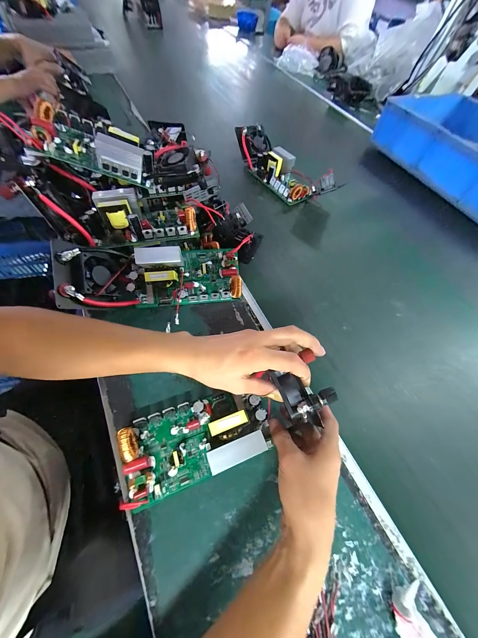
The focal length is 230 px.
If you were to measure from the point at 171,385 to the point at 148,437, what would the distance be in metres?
0.07

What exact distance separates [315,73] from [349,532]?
61.69 inches

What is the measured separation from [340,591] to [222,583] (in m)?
0.13

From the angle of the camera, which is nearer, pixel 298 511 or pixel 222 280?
pixel 298 511

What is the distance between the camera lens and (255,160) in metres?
0.66

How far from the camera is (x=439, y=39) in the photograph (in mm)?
813

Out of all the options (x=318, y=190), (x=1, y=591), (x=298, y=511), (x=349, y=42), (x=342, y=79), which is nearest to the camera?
(x=298, y=511)

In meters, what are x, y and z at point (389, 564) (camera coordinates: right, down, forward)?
(0.176, 0.286, 0.274)

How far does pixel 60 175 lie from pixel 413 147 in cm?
90.8

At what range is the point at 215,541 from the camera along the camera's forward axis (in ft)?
0.89

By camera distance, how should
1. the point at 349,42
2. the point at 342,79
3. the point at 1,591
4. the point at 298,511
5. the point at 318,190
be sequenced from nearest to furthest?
the point at 298,511 → the point at 1,591 → the point at 318,190 → the point at 342,79 → the point at 349,42

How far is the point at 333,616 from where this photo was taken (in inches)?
9.75

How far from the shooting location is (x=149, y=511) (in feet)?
0.93

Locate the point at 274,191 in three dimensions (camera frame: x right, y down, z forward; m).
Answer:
(0.094, -0.341, 0.629)

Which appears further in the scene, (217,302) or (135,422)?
(217,302)

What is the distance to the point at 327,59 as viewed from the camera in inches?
41.22

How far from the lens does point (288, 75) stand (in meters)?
1.03

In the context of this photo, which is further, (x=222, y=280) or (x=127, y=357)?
(x=222, y=280)

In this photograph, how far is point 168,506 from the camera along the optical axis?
0.29 meters

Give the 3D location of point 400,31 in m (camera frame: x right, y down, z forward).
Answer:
(0.612, -1.086, 0.889)

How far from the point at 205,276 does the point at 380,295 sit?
538 mm

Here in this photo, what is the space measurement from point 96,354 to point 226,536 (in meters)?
0.26

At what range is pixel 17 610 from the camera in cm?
26.5
